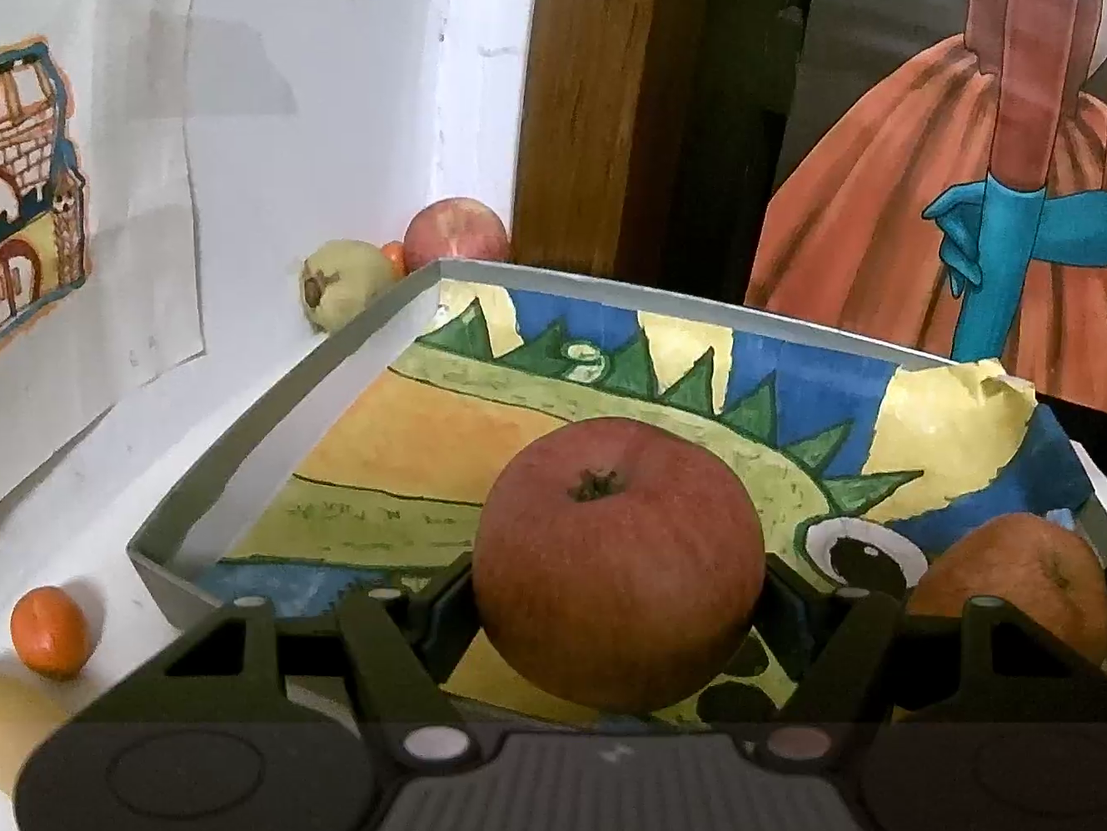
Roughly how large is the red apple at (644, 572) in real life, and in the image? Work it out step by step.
Real span ≈ 5.8 cm
Edges: (479, 523), (754, 606)
Span in the image = √((754 - 479)² + (606 - 523)²) = 287 px
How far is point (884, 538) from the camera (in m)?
0.242
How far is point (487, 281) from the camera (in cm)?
34.8
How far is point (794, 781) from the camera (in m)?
0.052
